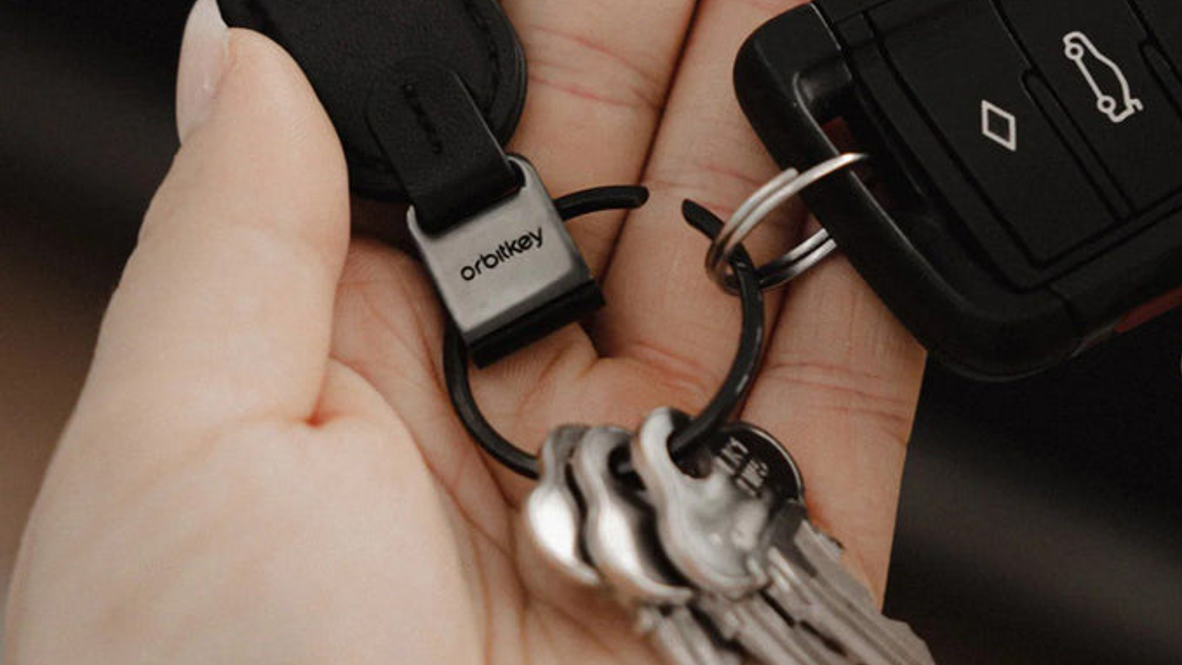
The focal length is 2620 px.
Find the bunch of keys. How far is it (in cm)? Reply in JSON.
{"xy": [785, 624], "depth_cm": 24.8}
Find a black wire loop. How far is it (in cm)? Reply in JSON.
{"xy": [704, 416], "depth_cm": 25.5}
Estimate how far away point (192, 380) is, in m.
0.238
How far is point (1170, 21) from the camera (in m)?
0.273
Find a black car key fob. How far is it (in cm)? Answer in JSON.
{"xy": [1087, 103], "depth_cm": 26.9}
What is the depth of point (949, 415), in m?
0.347
